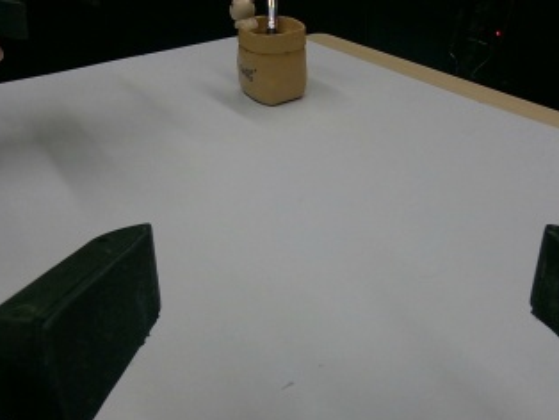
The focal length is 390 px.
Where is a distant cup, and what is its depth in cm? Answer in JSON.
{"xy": [273, 59], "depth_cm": 40.2}
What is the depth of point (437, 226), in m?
0.278
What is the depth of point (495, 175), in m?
0.328
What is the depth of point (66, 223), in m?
0.280
